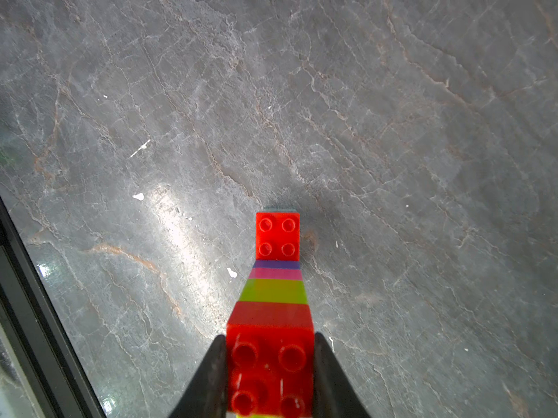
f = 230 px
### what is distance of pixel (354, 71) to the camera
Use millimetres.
216

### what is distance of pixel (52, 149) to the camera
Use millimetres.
227

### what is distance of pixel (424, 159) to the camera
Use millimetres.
219

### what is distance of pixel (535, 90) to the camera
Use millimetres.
213

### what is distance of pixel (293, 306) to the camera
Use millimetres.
100

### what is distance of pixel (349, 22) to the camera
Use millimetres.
214

